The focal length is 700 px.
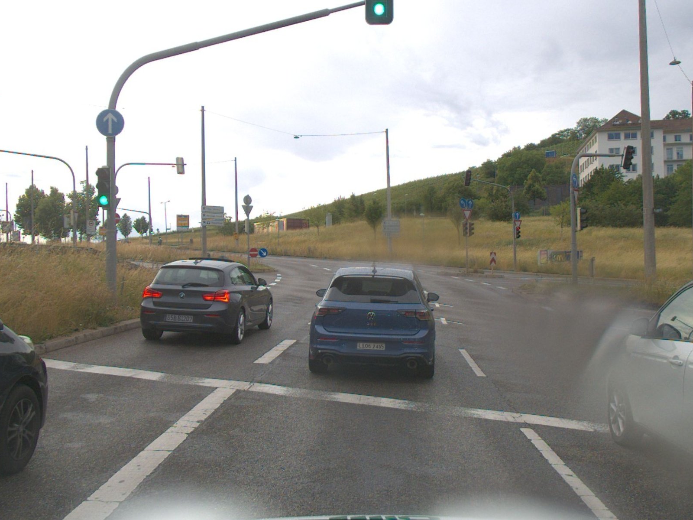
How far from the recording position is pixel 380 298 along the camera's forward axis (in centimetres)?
902

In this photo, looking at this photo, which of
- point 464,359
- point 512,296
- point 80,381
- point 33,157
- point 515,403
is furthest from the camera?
point 33,157

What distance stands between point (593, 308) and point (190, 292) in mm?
14457

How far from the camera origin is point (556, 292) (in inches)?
956

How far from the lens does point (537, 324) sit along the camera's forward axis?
17.6 metres

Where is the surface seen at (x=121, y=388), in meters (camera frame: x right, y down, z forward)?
(-2.61, 1.43, 8.14)

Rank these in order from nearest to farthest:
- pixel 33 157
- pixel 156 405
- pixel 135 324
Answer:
pixel 156 405 → pixel 135 324 → pixel 33 157

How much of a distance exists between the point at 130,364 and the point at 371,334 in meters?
3.70

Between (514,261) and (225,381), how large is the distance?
45.3m

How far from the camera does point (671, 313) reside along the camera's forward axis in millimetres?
5748

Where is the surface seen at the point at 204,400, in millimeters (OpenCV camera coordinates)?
(-1540, 1450, 7571)

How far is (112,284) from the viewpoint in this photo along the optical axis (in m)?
15.1

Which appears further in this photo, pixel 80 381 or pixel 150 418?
pixel 80 381

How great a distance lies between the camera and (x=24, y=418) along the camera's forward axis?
500 centimetres

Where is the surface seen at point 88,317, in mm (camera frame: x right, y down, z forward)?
(-4895, 1037, 13257)

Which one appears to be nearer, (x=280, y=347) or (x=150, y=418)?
(x=150, y=418)

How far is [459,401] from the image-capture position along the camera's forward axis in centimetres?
807

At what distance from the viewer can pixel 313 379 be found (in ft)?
30.5

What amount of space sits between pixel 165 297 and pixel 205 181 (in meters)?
45.1

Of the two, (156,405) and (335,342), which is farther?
(335,342)

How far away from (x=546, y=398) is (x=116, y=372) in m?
5.50

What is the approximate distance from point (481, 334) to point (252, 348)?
556 cm

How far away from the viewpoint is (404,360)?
29.1 feet
